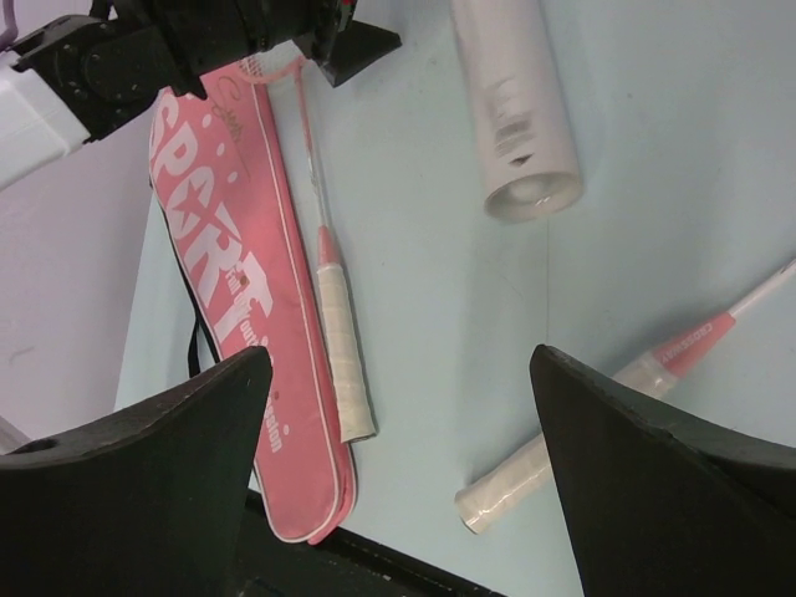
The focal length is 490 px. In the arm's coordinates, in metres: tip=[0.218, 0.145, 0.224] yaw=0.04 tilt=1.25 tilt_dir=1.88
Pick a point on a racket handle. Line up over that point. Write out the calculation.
Racket handle: pixel (355, 413)
Where the gripper would land: (609, 393)
Offset right in the picture ≈ -0.200 m
Offset up in the picture ≈ -0.006 m
Picture right, in the arm's axes = (cos(yaw), sin(yaw)) = (cos(0.04), sin(0.04)) = (0.999, 0.040)
Picture up, in the arm's axes = (-sin(yaw), cos(yaw)) = (-0.040, 0.999)
Move = offset right × picture right + offset up × picture up = -0.200 × (0.999, 0.040) + (-0.006) × (-0.040, 0.999) = (-0.200, -0.014) m
Target = tip + move = (0.218, 0.145) + (-0.200, -0.014) = (0.018, 0.131) m
Distance to move = √((-0.200)² + (-0.014)²) = 0.200 m
Lined up already (within 0.02 m)? 0.200 ≥ 0.02, so no
